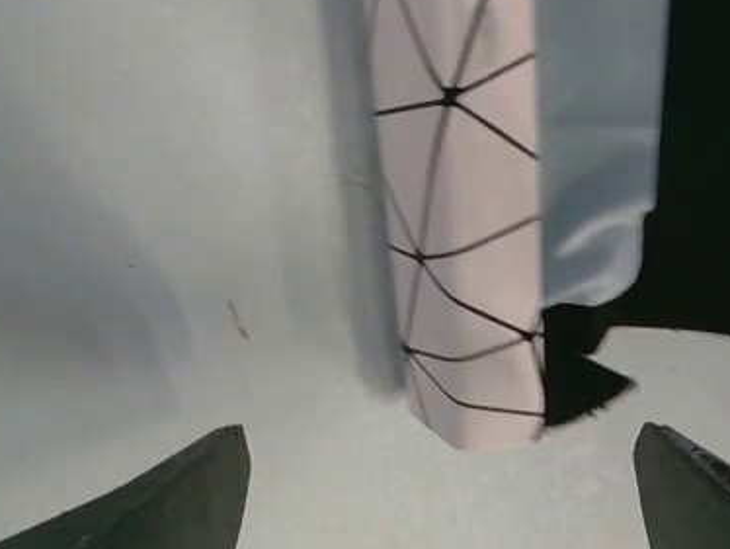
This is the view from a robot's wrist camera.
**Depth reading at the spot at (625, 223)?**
approximately 19.5 cm

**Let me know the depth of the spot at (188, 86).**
approximately 14.8 cm

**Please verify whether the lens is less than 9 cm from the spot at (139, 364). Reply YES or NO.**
NO

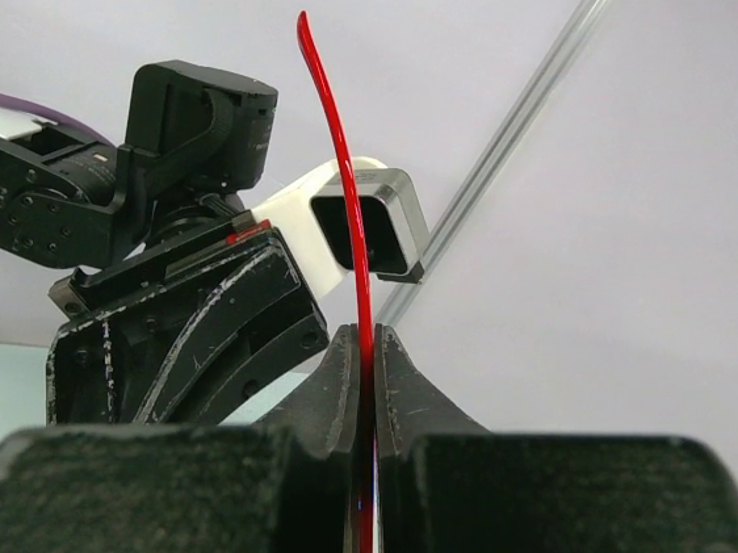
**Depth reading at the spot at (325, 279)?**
approximately 24.6 cm

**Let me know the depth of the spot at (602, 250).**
approximately 71.5 cm

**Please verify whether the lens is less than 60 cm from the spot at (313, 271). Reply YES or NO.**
YES

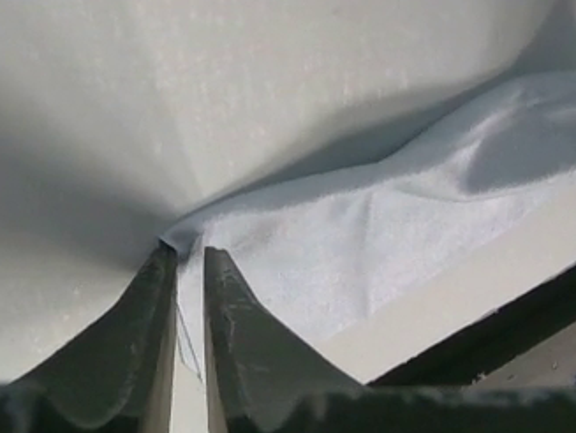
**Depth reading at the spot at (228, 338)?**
approximately 9.4 cm

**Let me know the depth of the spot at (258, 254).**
approximately 16.7 cm

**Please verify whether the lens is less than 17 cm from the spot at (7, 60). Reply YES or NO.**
YES

